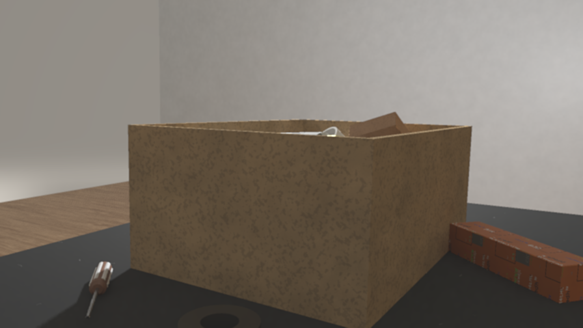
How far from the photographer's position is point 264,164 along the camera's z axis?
1.542 ft

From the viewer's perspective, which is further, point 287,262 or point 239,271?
point 239,271

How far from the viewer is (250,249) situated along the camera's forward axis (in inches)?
19.21

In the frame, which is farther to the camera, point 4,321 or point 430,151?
point 430,151

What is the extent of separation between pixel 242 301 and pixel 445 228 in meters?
0.306

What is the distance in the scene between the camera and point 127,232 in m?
0.740

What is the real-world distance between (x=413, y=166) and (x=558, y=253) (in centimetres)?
19.6

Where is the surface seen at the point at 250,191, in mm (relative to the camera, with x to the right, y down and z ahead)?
(-40, 26, 481)

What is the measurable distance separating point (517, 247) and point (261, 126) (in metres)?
0.407

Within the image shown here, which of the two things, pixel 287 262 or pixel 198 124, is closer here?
pixel 287 262

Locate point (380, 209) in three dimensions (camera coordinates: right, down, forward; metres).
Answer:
(0.080, 0.040, 0.438)

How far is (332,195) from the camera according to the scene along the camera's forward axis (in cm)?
43.5

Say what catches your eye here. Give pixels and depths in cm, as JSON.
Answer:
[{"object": "screwdriver", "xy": [99, 283], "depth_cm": 49.4}, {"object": "box", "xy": [520, 259], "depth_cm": 55.2}]

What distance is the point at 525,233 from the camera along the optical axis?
2.565 ft

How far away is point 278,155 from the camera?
0.460 meters

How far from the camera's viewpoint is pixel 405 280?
520mm

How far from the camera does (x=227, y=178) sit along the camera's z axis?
49.5 cm

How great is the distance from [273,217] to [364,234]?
0.093m
